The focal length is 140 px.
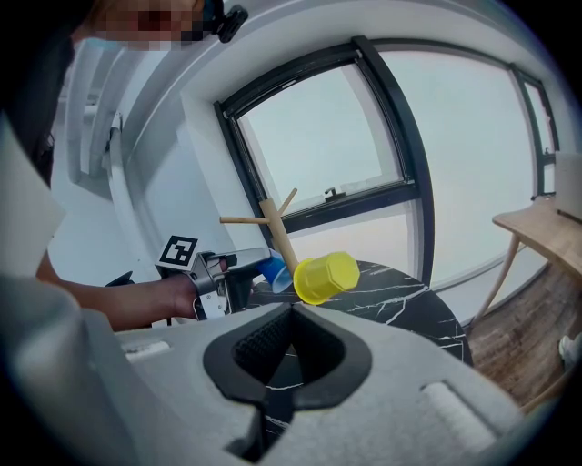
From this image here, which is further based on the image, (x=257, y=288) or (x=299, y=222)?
(x=299, y=222)

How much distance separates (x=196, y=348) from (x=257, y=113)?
1.015 metres

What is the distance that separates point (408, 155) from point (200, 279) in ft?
2.941

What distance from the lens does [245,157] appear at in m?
0.716

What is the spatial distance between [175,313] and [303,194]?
0.787 meters

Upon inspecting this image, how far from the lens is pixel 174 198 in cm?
62.0

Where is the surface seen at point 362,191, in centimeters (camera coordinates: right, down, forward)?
(38.1, -23.2, 68.2)

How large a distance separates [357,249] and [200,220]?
2.987 ft

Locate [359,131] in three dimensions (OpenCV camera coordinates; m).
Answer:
(0.361, -0.550, 0.590)

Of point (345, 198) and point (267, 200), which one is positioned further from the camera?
point (345, 198)

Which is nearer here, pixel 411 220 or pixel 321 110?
pixel 321 110

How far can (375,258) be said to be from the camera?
0.806 m

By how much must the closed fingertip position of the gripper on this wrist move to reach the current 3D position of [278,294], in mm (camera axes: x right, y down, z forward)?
(-47, 190, 417)

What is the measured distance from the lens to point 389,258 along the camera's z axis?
0.780 m

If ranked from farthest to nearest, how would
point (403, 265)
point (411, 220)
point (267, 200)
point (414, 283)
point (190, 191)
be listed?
1. point (403, 265)
2. point (411, 220)
3. point (190, 191)
4. point (414, 283)
5. point (267, 200)

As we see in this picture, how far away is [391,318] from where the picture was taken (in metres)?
0.259

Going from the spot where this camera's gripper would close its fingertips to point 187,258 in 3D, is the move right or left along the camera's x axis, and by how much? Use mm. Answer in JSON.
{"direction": "left", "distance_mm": 150}

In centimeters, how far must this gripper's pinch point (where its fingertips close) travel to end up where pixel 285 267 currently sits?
12.3

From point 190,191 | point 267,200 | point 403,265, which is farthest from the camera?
point 403,265

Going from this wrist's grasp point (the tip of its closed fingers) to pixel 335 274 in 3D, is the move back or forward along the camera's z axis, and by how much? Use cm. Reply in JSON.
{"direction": "forward", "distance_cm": 3.9}

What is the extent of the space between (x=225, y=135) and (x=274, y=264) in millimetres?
847

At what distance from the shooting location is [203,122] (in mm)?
522

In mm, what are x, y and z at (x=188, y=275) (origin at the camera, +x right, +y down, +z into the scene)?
(-148, 59, 165)

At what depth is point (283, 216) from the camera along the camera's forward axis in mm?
859

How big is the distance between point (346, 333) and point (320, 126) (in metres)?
0.865

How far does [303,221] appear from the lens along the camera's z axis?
0.788 meters

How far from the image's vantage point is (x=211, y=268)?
7.64 inches
